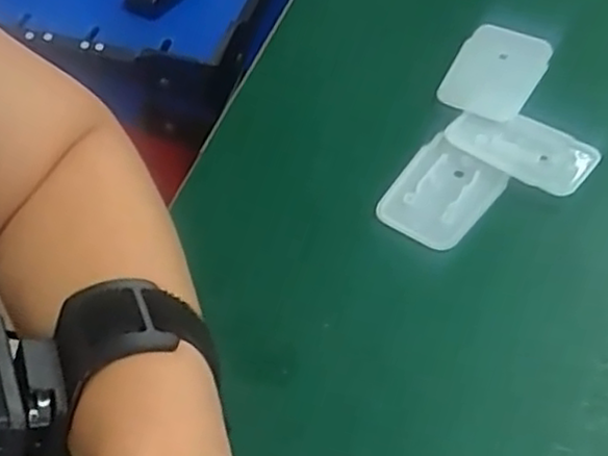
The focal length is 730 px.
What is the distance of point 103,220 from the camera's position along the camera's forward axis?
0.935 ft

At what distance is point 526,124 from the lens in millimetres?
370

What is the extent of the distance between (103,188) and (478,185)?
17.2cm

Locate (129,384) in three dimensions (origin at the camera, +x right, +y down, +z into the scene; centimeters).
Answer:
(-5.2, 4.7, 21.2)

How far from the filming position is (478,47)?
15.80 inches

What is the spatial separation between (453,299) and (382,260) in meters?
0.04

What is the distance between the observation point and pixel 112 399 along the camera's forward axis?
20.7 cm

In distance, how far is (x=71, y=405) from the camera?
0.22 meters

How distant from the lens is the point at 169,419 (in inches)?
8.21

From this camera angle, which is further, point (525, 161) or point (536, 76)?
point (536, 76)

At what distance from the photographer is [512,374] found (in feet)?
0.97

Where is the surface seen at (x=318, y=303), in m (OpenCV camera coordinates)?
(0.006, 0.034, 0.323)

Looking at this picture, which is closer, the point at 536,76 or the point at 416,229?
the point at 416,229

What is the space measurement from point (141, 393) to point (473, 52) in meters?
0.27

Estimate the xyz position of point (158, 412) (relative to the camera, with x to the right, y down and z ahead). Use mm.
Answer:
(-43, 54, 208)

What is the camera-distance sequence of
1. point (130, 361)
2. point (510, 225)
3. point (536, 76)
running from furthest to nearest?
point (536, 76) > point (510, 225) > point (130, 361)

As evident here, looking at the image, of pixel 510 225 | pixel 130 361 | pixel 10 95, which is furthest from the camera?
pixel 510 225

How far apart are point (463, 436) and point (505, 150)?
0.479 feet

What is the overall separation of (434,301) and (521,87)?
0.435ft

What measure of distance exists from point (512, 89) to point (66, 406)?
0.27m

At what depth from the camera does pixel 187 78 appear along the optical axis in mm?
553

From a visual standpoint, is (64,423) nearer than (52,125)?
Yes

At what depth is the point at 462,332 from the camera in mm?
309
